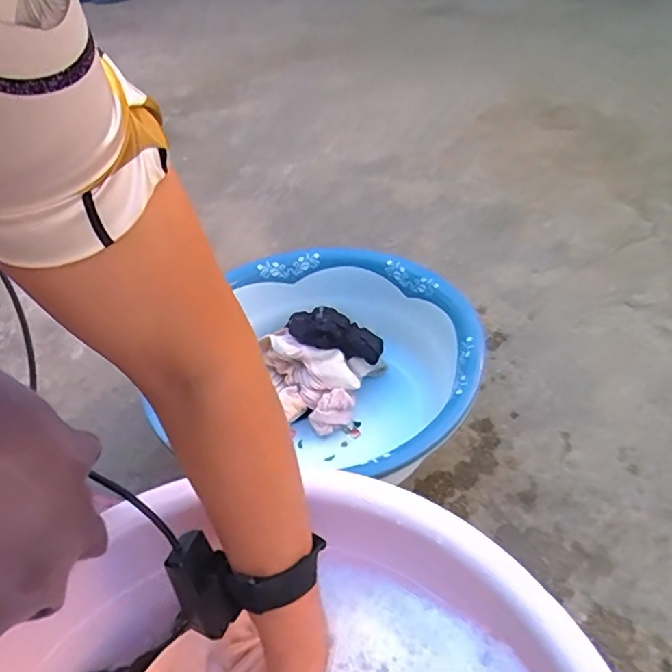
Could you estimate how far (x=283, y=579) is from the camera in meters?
0.347

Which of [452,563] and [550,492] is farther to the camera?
[550,492]

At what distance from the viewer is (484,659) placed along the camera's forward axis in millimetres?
364

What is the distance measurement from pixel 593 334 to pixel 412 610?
1.780 ft

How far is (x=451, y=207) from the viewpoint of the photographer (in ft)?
3.471

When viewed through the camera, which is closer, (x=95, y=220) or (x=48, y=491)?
(x=95, y=220)

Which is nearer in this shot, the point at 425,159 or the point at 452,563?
the point at 452,563

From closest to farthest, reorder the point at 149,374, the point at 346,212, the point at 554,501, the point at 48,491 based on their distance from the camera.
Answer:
the point at 48,491, the point at 149,374, the point at 554,501, the point at 346,212

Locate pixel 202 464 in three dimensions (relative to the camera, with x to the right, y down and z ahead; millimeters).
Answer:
(-82, 79, 334)

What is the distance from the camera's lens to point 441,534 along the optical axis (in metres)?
0.391

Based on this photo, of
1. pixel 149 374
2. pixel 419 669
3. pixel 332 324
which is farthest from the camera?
pixel 332 324

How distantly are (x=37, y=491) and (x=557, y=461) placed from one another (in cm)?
55.7

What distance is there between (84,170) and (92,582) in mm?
362

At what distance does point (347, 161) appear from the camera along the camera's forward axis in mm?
1345

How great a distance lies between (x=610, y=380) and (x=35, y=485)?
27.11 inches

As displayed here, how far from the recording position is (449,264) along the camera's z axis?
952 millimetres

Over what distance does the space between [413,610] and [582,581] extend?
0.225 metres

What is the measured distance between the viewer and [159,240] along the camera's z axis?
244 millimetres

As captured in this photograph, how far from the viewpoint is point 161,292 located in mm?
256

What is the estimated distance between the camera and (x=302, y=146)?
138.2 cm

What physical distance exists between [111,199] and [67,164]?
2.0 centimetres

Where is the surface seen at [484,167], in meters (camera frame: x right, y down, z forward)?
(0.317, -0.361, 1.167)

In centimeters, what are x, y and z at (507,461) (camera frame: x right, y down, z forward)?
(20.2, 14.8, 64.2)
